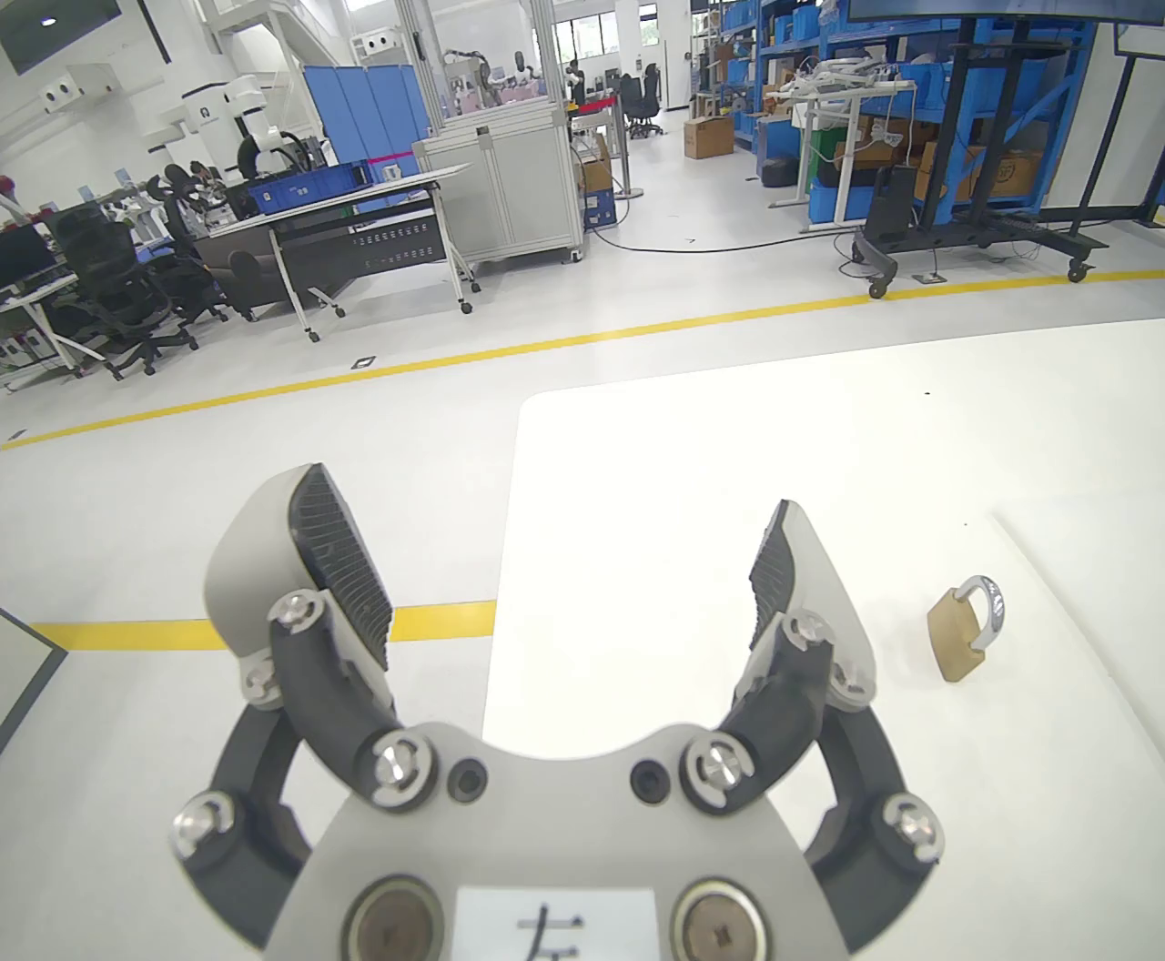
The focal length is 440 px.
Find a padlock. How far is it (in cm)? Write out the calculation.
Location: (960, 632)
Endpoints: (937, 602), (988, 647)
Size in the image = √((988 - 937)² + (647 - 602)²) = 68 px
Physical size ≈ 3.7 cm
Distance = focal length · physical size / size in the image = 440 · 3.7 / 68 = 23.9 cm
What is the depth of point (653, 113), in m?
5.428
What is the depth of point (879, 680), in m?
0.248
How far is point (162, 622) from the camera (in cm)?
138.0
